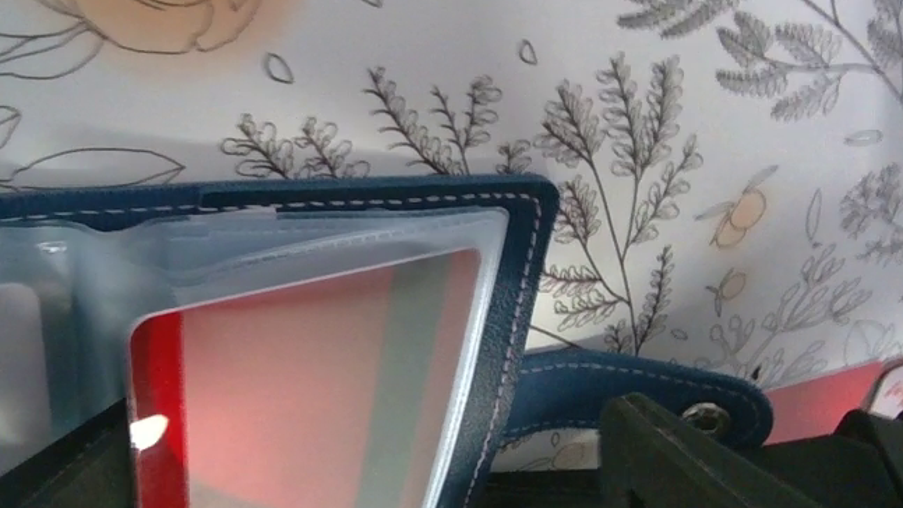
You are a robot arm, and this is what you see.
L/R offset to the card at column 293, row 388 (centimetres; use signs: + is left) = 1.5
